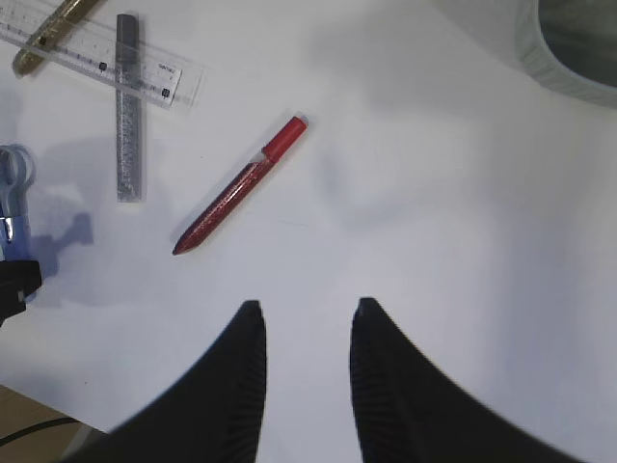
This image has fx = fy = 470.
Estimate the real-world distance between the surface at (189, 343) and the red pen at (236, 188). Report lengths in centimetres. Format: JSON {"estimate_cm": 12.5}
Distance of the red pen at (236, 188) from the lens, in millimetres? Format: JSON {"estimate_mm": 325}
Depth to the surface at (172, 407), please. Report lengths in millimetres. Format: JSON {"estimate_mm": 74}
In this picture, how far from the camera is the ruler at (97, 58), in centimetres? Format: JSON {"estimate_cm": 34.4}
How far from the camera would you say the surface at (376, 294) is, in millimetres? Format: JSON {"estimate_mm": 323}
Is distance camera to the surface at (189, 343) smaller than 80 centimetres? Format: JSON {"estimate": true}
